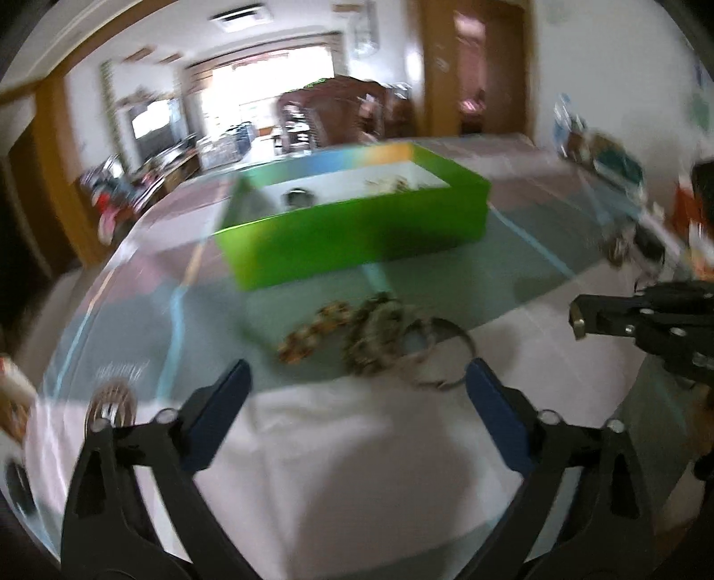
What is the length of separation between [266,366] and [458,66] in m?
2.537

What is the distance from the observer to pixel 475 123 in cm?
310.2

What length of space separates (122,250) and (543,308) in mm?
648

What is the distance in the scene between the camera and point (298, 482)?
126 mm

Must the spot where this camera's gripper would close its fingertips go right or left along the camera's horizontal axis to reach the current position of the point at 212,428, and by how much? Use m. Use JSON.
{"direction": "left", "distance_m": 0.047}

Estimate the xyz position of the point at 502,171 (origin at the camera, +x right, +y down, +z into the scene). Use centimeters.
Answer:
(31.2, -24.2, 49.8)

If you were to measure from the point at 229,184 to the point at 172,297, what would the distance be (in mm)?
392

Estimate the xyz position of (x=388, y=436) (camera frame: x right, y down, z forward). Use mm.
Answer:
(18, 93, 148)

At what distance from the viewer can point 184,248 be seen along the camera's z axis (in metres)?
0.347

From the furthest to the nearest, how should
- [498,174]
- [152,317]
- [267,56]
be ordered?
[267,56] > [498,174] > [152,317]

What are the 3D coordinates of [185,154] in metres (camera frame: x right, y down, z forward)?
(-2.996, -2.240, 3.709)

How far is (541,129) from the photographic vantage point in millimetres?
904

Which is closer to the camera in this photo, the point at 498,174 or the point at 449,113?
the point at 498,174

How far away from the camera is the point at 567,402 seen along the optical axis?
0.140m

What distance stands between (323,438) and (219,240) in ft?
0.584

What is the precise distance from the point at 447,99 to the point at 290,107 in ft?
5.417

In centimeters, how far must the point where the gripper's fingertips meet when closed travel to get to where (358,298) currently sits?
11.3

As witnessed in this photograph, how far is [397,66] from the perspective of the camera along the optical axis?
7.599 feet

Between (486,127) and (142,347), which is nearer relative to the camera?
(142,347)

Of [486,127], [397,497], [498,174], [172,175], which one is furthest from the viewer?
[172,175]

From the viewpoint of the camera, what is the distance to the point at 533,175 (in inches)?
19.05

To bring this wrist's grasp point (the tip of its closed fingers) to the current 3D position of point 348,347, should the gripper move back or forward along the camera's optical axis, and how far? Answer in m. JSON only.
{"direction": "forward", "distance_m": 0.067}

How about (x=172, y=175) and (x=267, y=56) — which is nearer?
(x=172, y=175)

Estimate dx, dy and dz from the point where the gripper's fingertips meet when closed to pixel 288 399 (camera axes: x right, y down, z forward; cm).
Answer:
(-4.7, 4.4, 3.9)

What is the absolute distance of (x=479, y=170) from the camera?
49.7 cm

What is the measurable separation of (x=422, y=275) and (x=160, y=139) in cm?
511.5

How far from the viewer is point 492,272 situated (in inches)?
10.00
